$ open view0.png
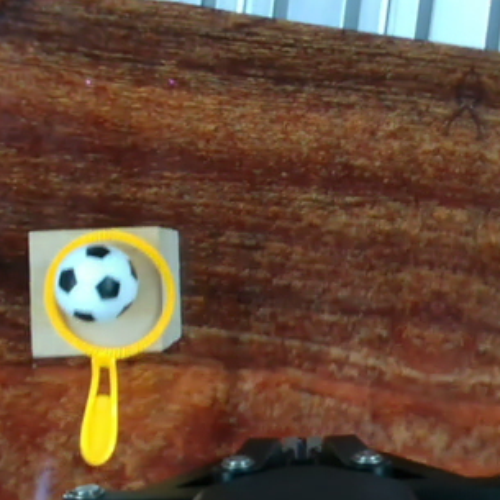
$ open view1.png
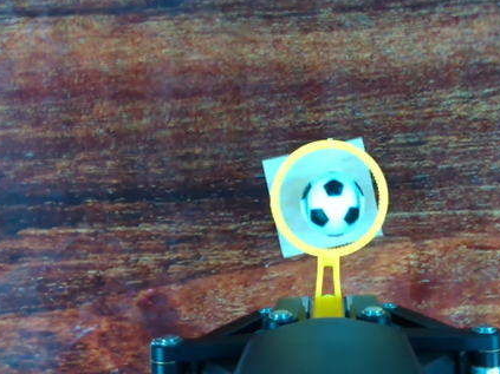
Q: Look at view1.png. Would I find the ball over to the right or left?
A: Right.
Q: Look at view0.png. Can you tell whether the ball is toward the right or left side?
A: Left.
